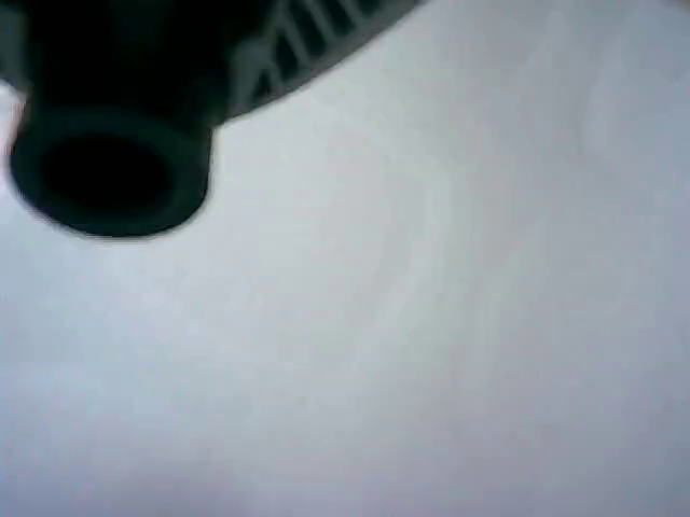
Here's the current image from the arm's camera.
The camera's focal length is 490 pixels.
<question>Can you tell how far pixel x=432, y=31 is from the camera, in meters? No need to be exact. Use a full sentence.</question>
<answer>Pixel x=432, y=31 sits 0.18 meters from the camera.</answer>
